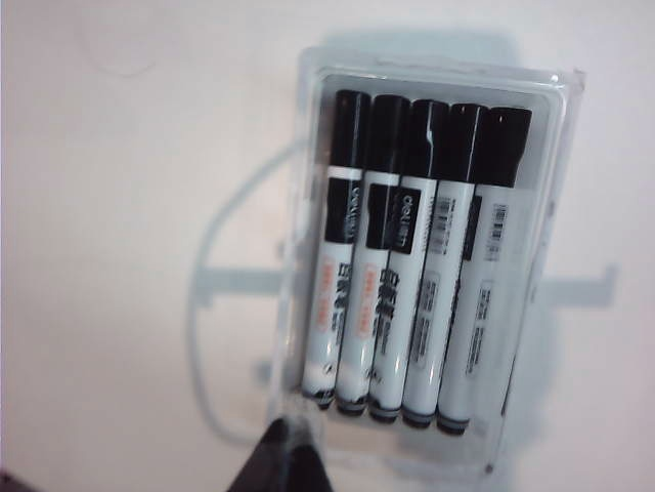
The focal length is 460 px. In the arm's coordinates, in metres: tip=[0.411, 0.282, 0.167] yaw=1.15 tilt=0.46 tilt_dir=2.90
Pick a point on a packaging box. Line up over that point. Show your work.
Packaging box: at (573, 92)
Where the gripper would land: (339, 305)
Gap right in the image ~ 0.097 m
Gap up in the image ~ 0.093 m
Image right, in the arm's axes = (cos(yaw), sin(yaw)) = (cos(1.15), sin(1.15)) = (0.408, 0.913)
Image up, in the arm's axes = (-sin(yaw), cos(yaw)) = (-0.913, 0.408)
Move = gap right * image right + gap up * image up = 0.097 * (0.408, 0.913) + 0.093 * (-0.913, 0.408) = (-0.045, 0.127) m
Target = tip + move = (0.411, 0.282) + (-0.045, 0.127) = (0.366, 0.409) m
Distance to move = sqrt((-0.045)**2 + 0.127**2) = 0.135 m
Lined up to begin with (within 0.02 m)? 0.135 >= 0.02, so no
